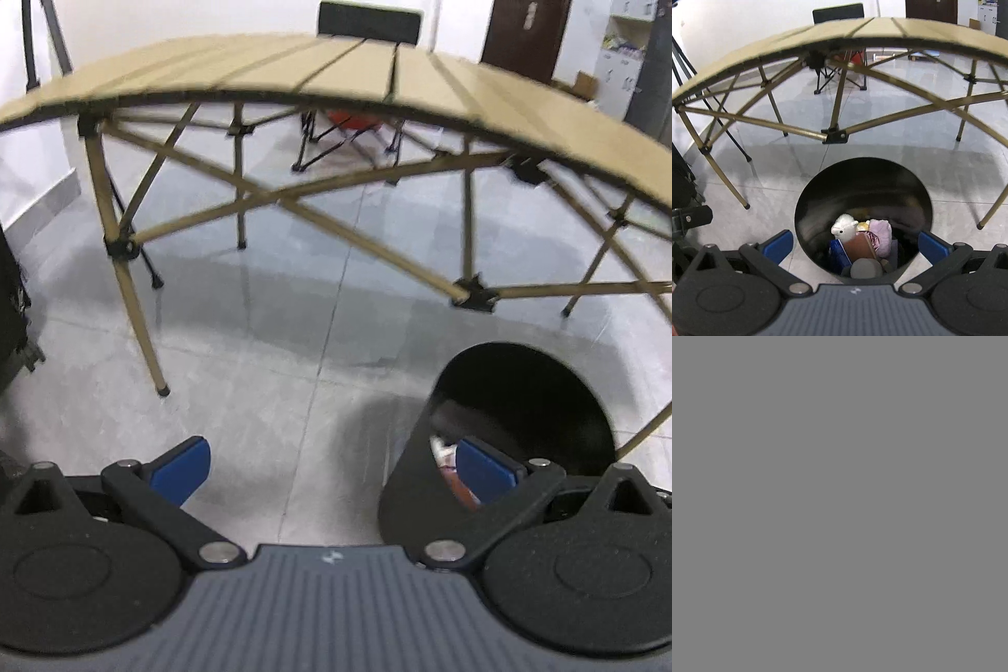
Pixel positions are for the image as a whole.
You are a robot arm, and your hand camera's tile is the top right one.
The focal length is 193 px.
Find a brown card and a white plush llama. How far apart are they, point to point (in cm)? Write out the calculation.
Brown card: at (859, 246), depth ≈ 41.3 cm
White plush llama: at (843, 227), depth ≈ 44.3 cm
Offset in the image plane ≈ 5.2 cm
Depth offset = 44.3 − 41.3 = 3.0 cm
Straight-line distance = √(offset in the image plane² + depth offset²) = √(5.2² + 3.0²) = 6.0 cm
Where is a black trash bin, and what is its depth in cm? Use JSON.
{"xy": [806, 206], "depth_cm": 34.0}
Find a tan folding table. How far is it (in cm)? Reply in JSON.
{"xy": [856, 33], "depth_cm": 16.0}
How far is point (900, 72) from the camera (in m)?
1.30
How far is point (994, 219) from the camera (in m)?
0.53
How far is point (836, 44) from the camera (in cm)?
15.9
